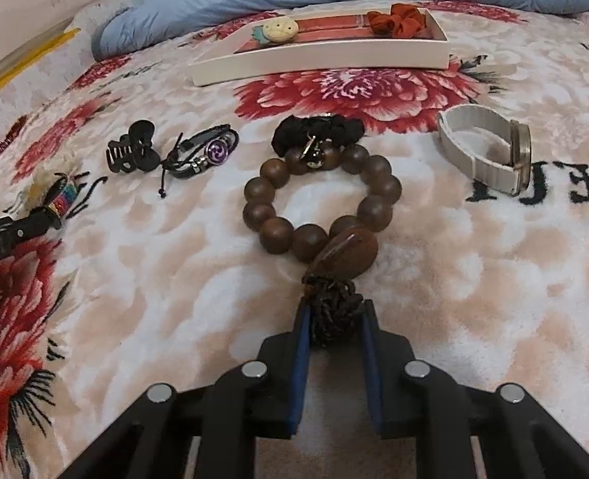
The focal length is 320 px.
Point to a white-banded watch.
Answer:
(481, 148)

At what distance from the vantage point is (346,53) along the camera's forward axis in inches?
12.03

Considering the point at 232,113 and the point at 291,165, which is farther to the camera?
the point at 232,113

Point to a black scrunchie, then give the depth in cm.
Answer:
(318, 130), 19.6 cm

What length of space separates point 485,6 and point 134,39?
3.673ft

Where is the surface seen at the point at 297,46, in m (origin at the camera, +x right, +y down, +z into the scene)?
(-0.002, -0.218, 0.312)

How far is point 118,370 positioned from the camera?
0.132 metres

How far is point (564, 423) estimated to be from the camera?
0.071 metres

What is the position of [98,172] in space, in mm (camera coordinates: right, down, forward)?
(-219, -71, 295)

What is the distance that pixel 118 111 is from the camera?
0.414 m

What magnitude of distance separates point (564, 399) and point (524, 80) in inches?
13.17

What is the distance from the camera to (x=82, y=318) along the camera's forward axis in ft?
0.528

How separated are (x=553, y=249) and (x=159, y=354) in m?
0.208

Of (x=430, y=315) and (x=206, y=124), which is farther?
(x=206, y=124)

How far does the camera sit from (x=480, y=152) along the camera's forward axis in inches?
7.51

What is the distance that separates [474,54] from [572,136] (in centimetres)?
21.5

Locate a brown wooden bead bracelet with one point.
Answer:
[277, 232]

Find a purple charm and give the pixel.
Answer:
(210,150)

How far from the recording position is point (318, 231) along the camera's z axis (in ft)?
0.510

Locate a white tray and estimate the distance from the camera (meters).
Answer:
(323, 63), 0.323 meters

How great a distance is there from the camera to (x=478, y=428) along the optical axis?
0.055 metres

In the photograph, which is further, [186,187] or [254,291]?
[186,187]
